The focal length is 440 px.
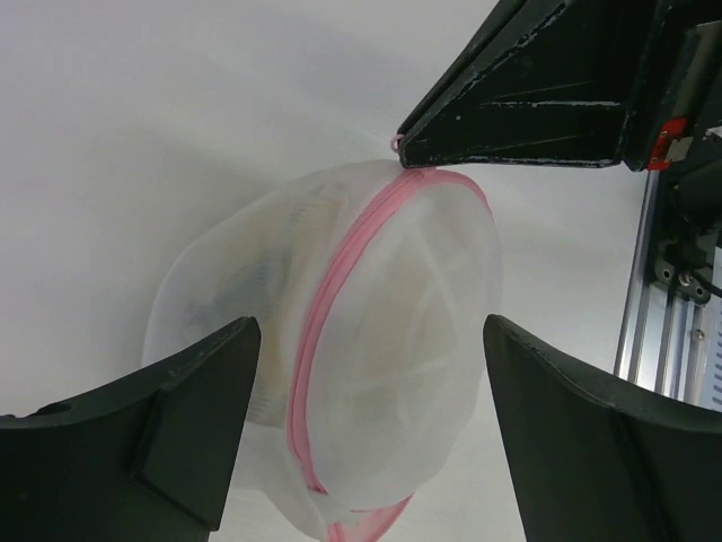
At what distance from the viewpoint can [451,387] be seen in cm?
20.2

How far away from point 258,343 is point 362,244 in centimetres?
5.3

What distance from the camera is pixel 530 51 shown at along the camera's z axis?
144mm

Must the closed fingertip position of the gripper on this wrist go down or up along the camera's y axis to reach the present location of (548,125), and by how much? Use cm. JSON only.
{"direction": "up", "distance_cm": 7.4}

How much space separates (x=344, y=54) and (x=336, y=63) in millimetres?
12

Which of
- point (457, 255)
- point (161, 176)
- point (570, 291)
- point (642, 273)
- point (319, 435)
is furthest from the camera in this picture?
point (642, 273)

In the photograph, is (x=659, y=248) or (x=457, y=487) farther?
(x=659, y=248)

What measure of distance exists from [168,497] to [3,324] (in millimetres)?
238

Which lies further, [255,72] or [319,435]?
[255,72]

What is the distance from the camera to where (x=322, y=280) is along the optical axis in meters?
0.169

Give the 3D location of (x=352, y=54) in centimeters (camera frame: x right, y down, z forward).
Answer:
(-1.2, -18.0, 36.4)

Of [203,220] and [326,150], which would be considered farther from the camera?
[326,150]

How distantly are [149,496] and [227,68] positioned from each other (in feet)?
1.056

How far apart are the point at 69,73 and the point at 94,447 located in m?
0.322

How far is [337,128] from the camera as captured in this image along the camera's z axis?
0.345 metres

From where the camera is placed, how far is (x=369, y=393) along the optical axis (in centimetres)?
17.9

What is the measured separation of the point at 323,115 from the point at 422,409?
9.56 inches

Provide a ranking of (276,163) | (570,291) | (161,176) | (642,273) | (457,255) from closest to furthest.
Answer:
(457,255) < (161,176) < (276,163) < (570,291) < (642,273)

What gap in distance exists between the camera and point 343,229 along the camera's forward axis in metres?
0.176

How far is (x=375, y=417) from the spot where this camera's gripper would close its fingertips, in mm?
53

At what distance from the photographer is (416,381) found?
18.8 cm

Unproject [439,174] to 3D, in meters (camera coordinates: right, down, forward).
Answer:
(0.031, -0.041, 0.187)

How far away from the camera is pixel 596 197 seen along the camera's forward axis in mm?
413

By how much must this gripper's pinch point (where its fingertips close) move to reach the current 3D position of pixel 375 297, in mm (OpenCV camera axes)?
(2, -9, 25)

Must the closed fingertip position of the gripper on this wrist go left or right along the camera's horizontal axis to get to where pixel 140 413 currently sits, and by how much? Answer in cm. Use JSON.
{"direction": "left", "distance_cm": 4.0}

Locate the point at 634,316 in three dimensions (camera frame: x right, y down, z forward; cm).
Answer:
(24.2, 4.1, 39.5)

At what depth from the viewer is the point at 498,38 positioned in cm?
14.7
